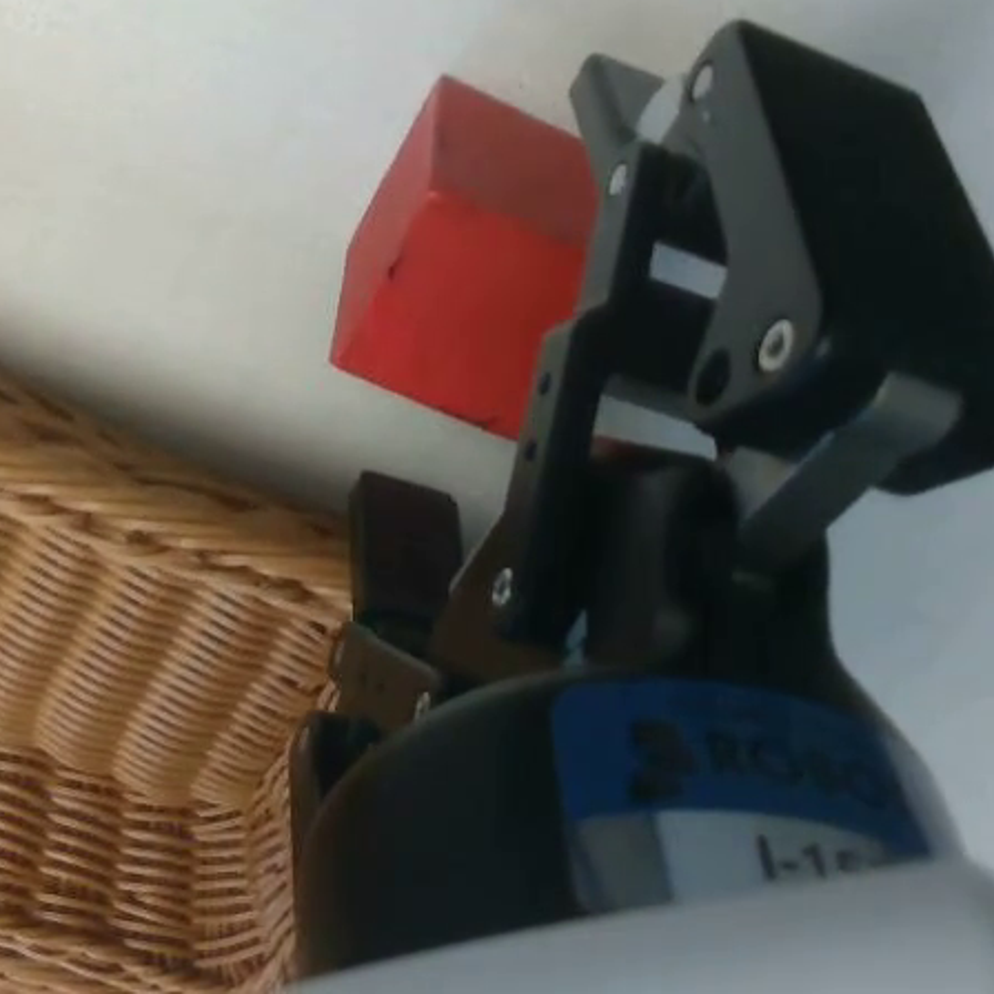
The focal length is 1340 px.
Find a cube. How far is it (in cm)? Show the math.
Position in the image: (464, 287)
Opposite edges: (408, 396), (532, 118)
Apparent size = √((532 − 408)² + (396 − 118)²) = 304 px
Actual size ≈ 6.5 cm
Depth = focal length × actual size / apparent size = 1340 × 6.5 / 304 = 28.7 cm
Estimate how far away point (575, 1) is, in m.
0.276
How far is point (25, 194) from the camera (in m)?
0.315
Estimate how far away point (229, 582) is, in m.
0.312
